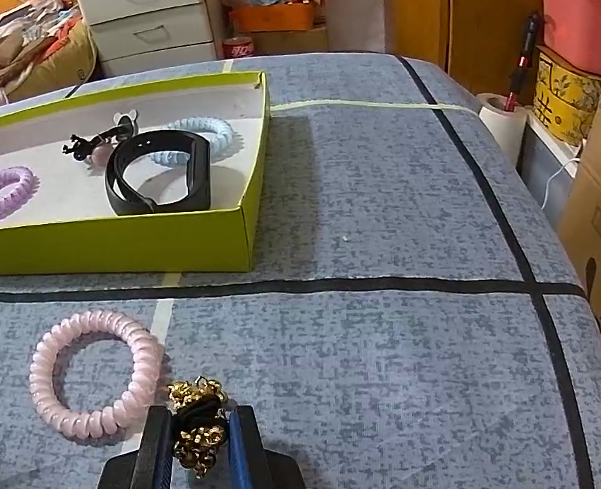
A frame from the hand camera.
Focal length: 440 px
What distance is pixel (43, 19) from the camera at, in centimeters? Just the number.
120.5

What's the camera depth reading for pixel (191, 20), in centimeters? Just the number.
117.3

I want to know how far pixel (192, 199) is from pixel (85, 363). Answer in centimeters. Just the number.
8.6

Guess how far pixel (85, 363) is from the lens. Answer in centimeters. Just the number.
14.4

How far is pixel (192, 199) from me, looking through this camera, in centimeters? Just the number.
19.1

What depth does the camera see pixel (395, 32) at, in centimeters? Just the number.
137.1

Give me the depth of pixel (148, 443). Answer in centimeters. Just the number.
8.6

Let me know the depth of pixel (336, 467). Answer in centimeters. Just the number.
11.6

